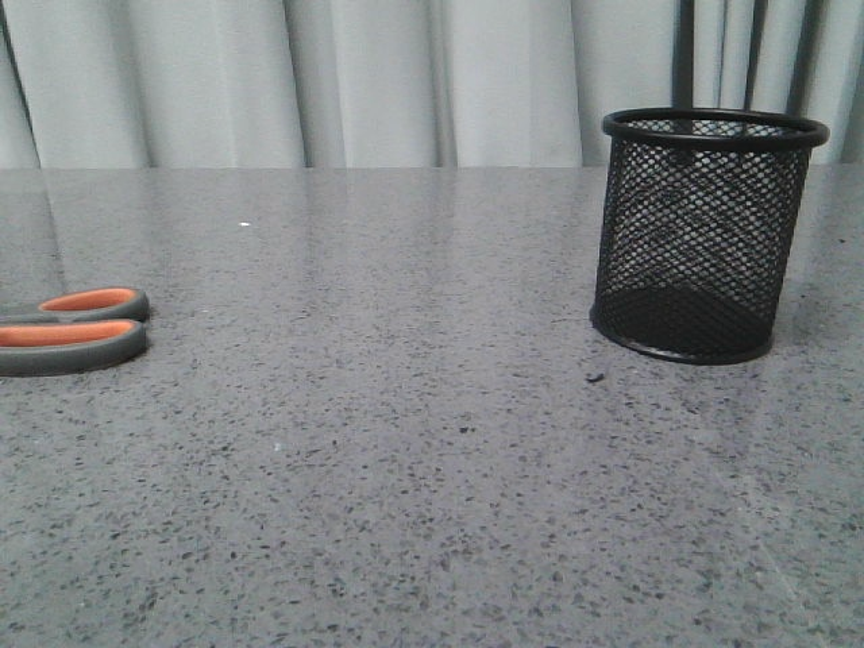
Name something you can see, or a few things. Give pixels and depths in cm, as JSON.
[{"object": "orange and grey scissors", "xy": [87, 330], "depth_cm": 30.2}, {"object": "black mesh pen bucket", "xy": [699, 205], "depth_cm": 26.3}, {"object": "black metal stand frame", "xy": [682, 80], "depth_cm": 76.5}, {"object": "grey curtain backdrop", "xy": [85, 84], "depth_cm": 63.8}]
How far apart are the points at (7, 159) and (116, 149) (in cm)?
11.7
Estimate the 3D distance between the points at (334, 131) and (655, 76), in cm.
33.4
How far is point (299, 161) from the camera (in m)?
0.676
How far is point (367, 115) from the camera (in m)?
0.652
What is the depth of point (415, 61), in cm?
64.5
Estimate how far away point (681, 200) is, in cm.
26.5
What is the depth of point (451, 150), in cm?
72.2
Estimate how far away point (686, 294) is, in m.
0.279
